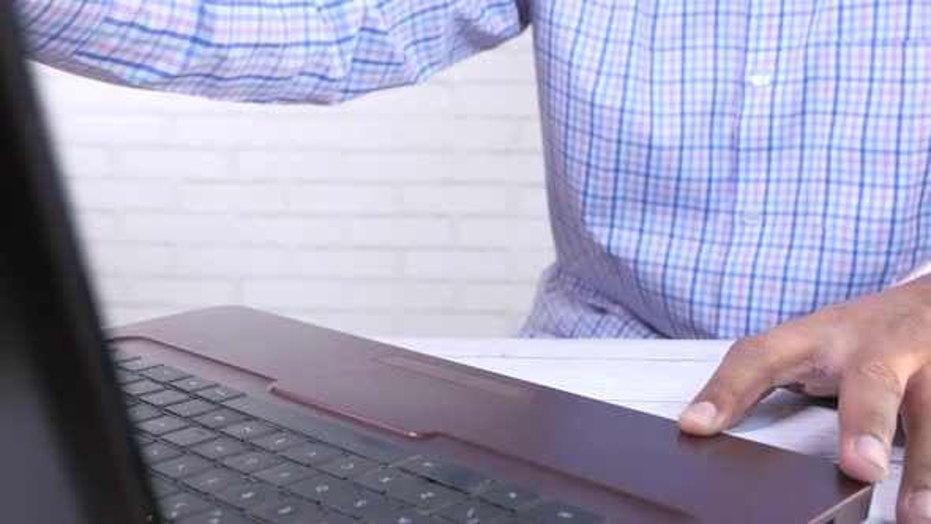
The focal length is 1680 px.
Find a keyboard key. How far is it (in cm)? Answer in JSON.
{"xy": [322, 430], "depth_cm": 81.1}
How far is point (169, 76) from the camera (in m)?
1.089
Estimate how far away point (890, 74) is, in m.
1.136
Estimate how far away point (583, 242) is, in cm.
119.1
